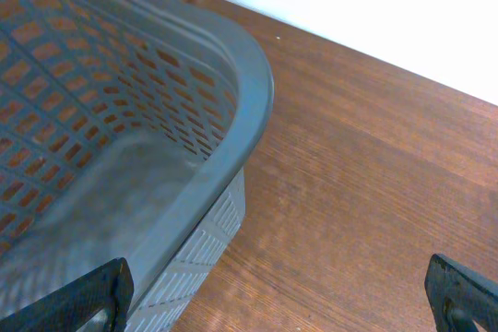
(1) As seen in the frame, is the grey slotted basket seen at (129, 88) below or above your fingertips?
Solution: The grey slotted basket seen at (129, 88) appears above the fingertips in the frame.
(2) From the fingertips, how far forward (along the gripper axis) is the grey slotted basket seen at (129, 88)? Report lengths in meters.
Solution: Roughly 0.295m.
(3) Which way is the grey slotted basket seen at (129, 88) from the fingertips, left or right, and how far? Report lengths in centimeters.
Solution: Just about 18.5cm to the left.
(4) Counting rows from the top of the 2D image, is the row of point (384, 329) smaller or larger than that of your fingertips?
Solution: The row number is larger for point (384, 329).
